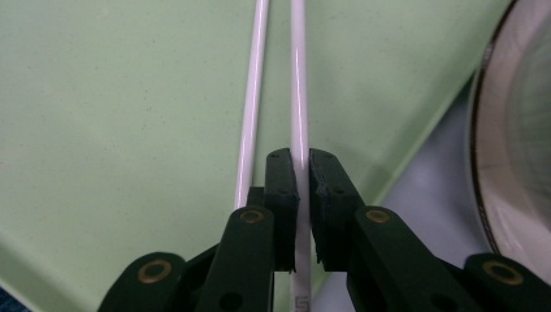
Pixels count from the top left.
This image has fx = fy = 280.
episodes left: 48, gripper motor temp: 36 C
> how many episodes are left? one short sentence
There are 48 episodes left.
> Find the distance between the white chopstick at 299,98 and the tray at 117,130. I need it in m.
0.091 meters.
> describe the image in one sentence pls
A dark two-fingered gripper is closed around one of two thin, pale pink sticks over a light green tray-like surface, with part of a dark-rimmed round dish at the right.
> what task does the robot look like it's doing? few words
Picking up or placing a thin stick
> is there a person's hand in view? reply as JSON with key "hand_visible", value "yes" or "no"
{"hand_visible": "no"}
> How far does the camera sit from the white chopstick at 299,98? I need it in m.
0.101 meters.
